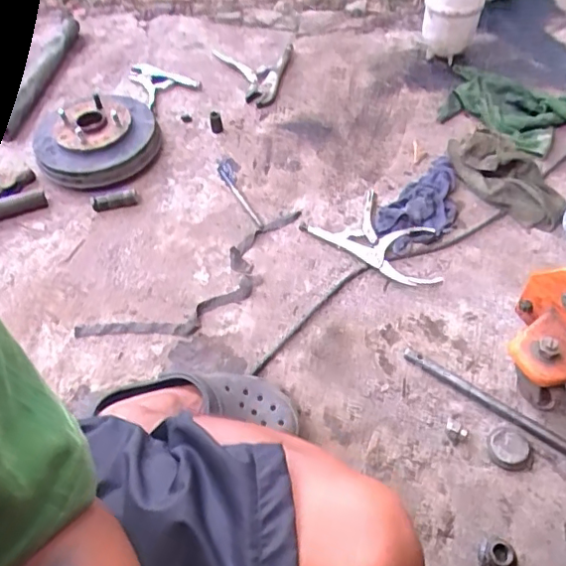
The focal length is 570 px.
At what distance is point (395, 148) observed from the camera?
1049 millimetres

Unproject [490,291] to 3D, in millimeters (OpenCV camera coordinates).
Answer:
(319, 13, 872)

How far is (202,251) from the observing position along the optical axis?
0.928 metres

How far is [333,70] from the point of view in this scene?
1.234 m

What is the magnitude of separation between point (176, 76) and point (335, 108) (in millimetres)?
358

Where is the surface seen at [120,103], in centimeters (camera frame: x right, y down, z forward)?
(-30.6, -33.8, 106.6)

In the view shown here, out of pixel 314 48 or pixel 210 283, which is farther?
pixel 314 48

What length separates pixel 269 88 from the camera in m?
1.167

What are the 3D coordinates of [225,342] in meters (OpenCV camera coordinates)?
(-0.084, 0.087, 0.831)

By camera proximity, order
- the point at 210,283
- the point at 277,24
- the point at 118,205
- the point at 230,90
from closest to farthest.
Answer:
the point at 210,283
the point at 118,205
the point at 230,90
the point at 277,24

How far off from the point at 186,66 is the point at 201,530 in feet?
3.716

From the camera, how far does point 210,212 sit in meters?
0.985

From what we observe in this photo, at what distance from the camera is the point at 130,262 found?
0.930 meters

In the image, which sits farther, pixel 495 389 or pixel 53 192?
pixel 53 192

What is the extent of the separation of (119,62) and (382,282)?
0.829 m

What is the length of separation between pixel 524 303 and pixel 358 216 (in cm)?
31.3

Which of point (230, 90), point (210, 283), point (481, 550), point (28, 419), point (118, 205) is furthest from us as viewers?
point (230, 90)

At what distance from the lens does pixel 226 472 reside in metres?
0.348

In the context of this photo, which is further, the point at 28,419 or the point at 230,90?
the point at 230,90

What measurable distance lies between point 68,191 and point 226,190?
0.933 ft

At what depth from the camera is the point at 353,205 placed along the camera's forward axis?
0.985 metres

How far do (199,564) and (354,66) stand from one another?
1.082m

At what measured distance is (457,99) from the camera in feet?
3.683
